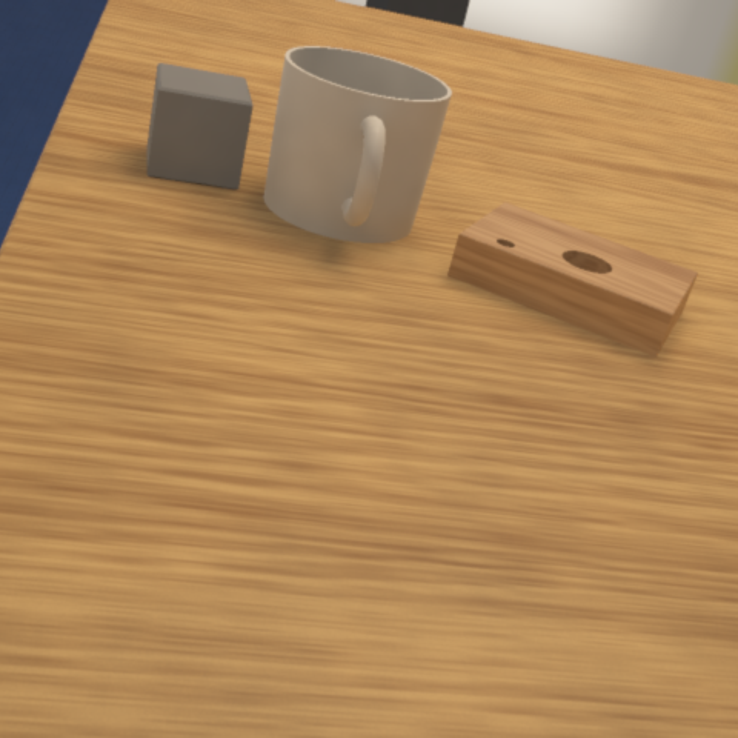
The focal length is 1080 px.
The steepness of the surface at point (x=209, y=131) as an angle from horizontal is 90 degrees.
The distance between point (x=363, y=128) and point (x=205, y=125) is 9 cm.
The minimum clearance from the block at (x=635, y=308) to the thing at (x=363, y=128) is 3 cm.
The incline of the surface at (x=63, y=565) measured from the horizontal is 0 degrees.
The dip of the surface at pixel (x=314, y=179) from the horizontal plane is 88 degrees.
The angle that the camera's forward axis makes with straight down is 62 degrees.
